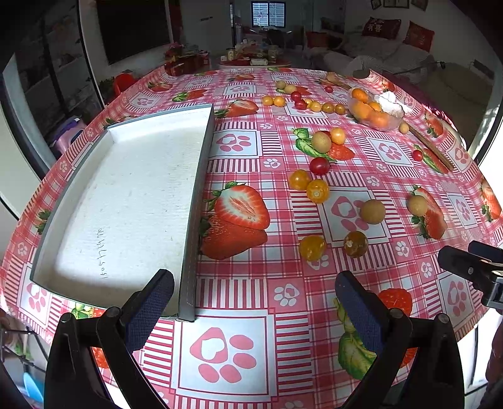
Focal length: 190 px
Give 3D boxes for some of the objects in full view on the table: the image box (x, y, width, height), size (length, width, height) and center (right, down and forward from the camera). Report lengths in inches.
1. yellow cherry tomato: [299, 235, 27, 27]; [0.8, 0.7, 0.6]; [1.9, 1.5, 5.8] in
2. yellow cherry tomato: [306, 179, 24, 25]; [0.8, 0.7, 0.8]; [2.5, -0.4, 7.1] in

